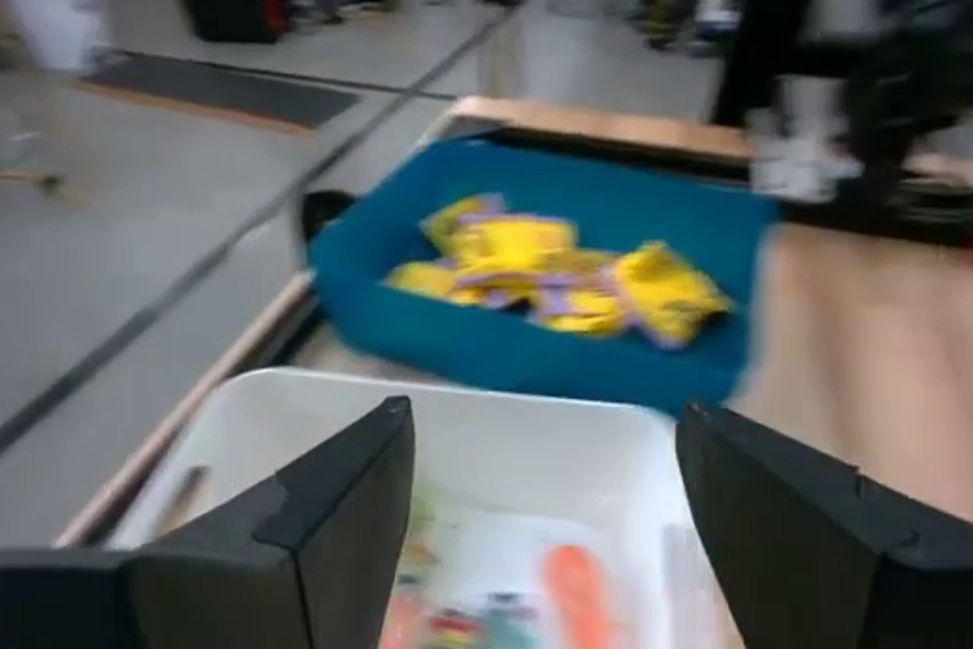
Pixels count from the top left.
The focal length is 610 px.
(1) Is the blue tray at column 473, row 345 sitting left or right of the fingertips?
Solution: Left
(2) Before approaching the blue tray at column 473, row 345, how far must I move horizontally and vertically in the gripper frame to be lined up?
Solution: 2.2 cm to the left, 7.4 cm down
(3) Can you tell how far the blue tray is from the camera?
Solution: 33.5 cm
